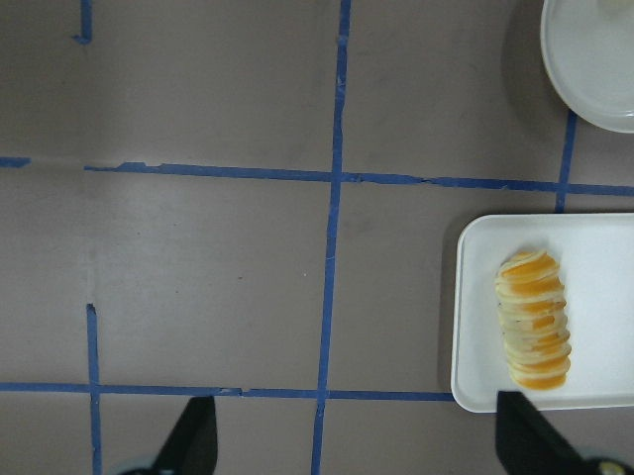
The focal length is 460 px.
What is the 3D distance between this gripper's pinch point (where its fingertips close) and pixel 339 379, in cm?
36.3

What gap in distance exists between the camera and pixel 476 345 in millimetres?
508

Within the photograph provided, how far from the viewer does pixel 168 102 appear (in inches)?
17.64

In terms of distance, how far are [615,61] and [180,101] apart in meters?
0.433

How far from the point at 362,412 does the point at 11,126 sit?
0.467 m

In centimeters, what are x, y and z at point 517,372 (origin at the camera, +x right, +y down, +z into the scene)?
(20.9, 14.2, 48.5)

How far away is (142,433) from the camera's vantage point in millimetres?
511

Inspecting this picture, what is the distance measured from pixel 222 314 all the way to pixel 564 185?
1.261 feet

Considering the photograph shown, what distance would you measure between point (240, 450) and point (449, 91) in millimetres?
448

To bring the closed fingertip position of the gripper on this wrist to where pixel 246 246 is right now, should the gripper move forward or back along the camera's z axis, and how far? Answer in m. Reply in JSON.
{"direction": "forward", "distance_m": 0.318}

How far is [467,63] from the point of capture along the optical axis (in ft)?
1.492

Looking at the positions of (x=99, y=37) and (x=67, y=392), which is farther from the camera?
(x=67, y=392)

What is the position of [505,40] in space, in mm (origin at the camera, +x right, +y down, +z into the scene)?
(184, -195, 452)

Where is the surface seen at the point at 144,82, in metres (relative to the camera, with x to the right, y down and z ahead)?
(-0.169, -0.150, 0.444)

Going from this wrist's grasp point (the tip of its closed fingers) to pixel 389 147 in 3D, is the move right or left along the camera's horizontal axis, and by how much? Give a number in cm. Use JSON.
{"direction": "right", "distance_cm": 6.0}

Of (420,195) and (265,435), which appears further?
(265,435)

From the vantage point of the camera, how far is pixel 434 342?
0.507 meters

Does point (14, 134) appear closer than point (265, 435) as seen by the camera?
Yes

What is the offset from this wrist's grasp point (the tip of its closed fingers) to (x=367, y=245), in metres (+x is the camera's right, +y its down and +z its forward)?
(0.039, -0.049, 0.323)

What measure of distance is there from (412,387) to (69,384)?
37.5 centimetres

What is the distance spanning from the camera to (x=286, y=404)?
1.678 ft

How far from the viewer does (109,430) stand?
509mm

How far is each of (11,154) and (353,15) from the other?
36.0cm

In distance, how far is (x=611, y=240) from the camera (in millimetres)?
494

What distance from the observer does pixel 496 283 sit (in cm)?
48.0
